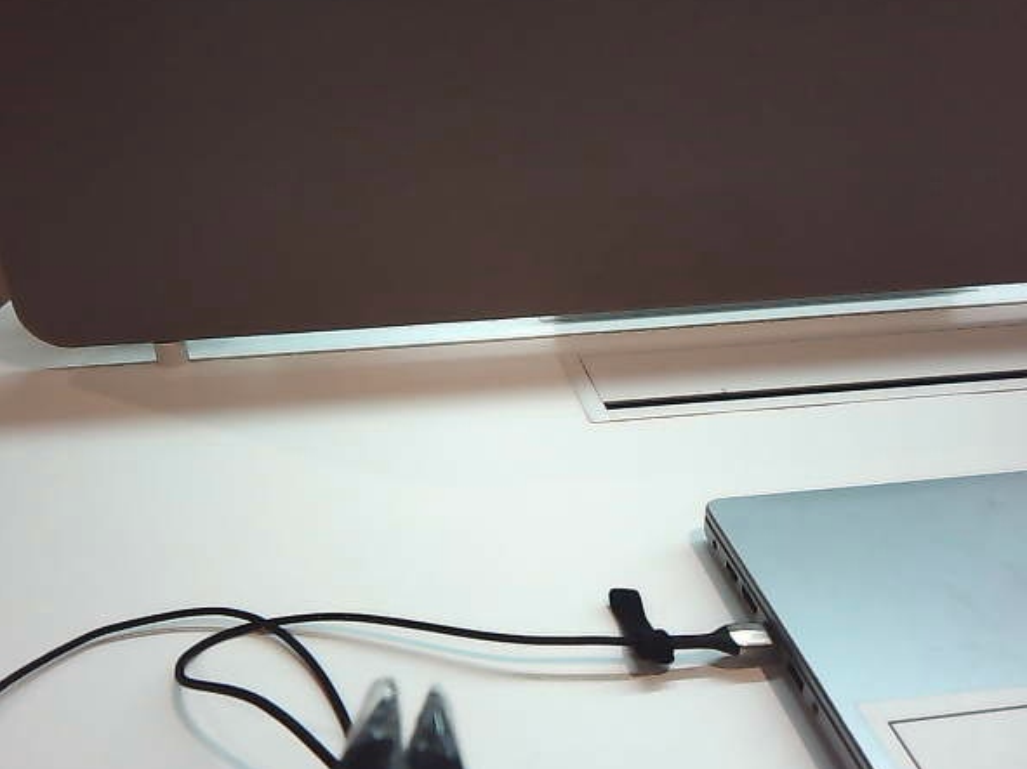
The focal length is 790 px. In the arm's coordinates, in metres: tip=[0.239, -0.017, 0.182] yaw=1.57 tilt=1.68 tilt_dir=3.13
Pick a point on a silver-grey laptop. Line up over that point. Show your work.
Silver-grey laptop: pixel (906, 596)
Spot straight below the gripper: below the picture
Gap right in the picture ≈ 0.171 m
Gap up in the picture ≈ 0.195 m
Picture right, in the arm's axes = (cos(yaw), sin(yaw)) = (cos(1.57), sin(1.57)) = (0.001, 1.000)
Picture up, in the arm's axes = (-sin(yaw), cos(yaw)) = (-1.000, 0.001)
Move = gap right · picture right + gap up · picture up = 0.171 · (0.001, 1.000) + 0.195 · (-1.000, 0.001) = (-0.195, 0.171) m
Goal = tip + move = (0.239, -0.017) + (-0.195, 0.171) = (0.044, 0.154) m
Length of the move = √((-0.195)² + 0.171²) = 0.259 m
Lined up before the move (within 0.02 m)? 0.259 ≥ 0.02, so no
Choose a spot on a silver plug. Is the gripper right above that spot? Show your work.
Silver plug: pixel (749, 641)
Spot straight below the gripper: below the picture
Gap right in the picture ≈ 0.105 m
Gap up in the picture ≈ 0.180 m
Picture right, in the arm's axes = (cos(yaw), sin(yaw)) = (cos(1.57), sin(1.57)) = (0.001, 1.000)
Picture up, in the arm's axes = (-sin(yaw), cos(yaw)) = (-1.000, 0.001)
Move = gap right · picture right + gap up · picture up = 0.105 · (0.001, 1.000) + 0.180 · (-1.000, 0.001) = (-0.180, 0.105) m
Goal = tip + move = (0.239, -0.017) + (-0.180, 0.105) = (0.059, 0.088) m
Length of the move = √((-0.180)² + 0.105²) = 0.208 m
Lined up (within 0.02 m)? 0.208 ≥ 0.02, so no
